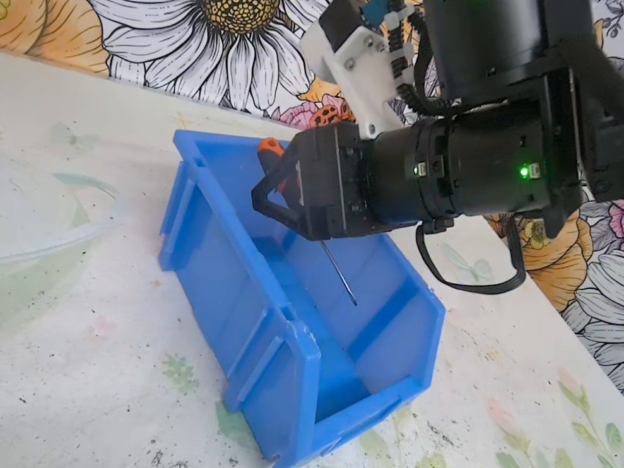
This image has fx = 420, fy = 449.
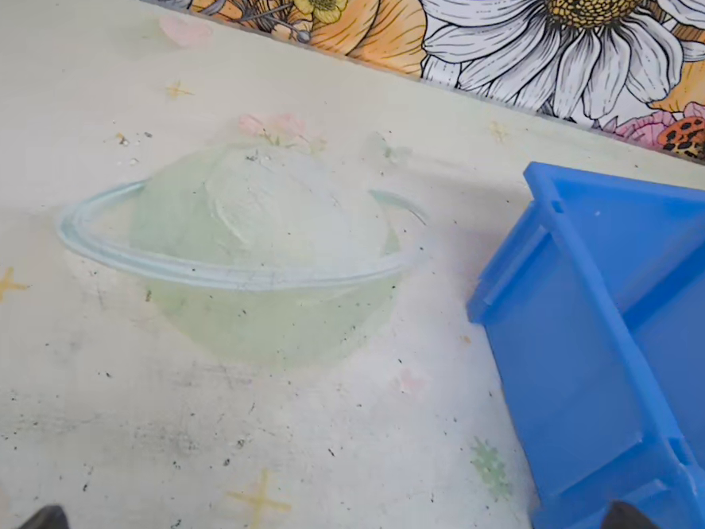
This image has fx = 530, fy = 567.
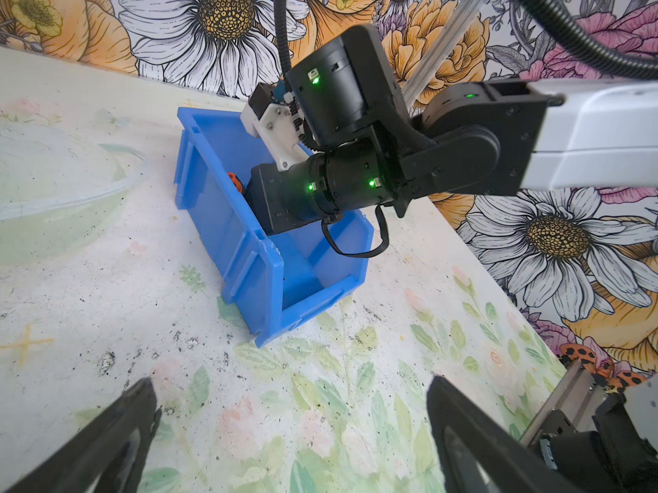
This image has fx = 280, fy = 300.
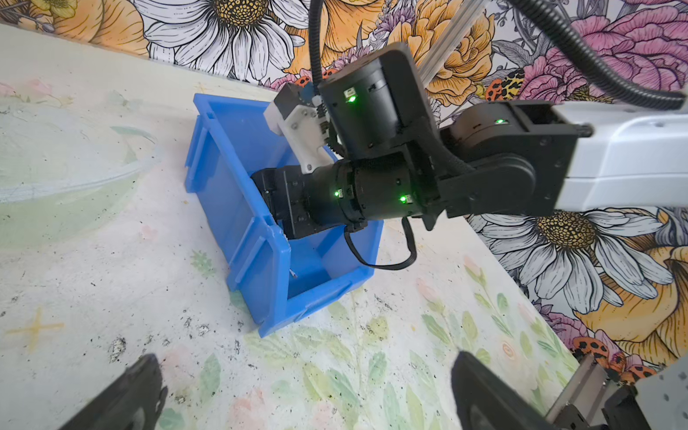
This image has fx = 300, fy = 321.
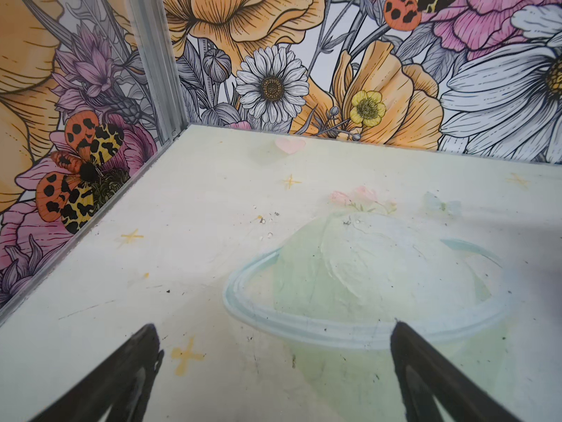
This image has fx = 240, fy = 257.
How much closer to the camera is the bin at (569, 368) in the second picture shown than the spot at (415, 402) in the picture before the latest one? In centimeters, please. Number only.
6
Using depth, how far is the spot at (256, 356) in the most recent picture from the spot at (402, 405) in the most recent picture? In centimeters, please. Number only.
10
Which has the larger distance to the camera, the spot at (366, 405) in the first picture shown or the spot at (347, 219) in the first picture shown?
spot at (366, 405) in the first picture shown
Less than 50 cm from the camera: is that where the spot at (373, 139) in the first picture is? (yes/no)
yes
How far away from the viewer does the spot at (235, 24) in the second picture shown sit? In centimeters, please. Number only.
58
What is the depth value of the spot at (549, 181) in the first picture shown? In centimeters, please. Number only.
21
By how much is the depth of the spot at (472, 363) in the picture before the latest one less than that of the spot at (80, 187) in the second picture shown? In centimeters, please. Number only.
27
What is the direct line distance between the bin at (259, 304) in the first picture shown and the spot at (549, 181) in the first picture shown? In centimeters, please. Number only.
18
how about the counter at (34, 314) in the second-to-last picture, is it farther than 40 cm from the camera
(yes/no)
no
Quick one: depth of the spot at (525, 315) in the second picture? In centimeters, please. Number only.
35
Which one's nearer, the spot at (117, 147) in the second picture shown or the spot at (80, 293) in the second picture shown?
spot at (80, 293) in the second picture shown
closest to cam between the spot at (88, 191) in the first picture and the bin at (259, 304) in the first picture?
bin at (259, 304) in the first picture
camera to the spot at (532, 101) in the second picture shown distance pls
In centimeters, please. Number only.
64
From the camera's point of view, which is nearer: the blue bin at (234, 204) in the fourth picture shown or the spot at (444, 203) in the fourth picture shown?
spot at (444, 203) in the fourth picture shown
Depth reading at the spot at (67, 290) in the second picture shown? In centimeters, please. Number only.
31
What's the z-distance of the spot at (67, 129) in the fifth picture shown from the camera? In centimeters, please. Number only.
27
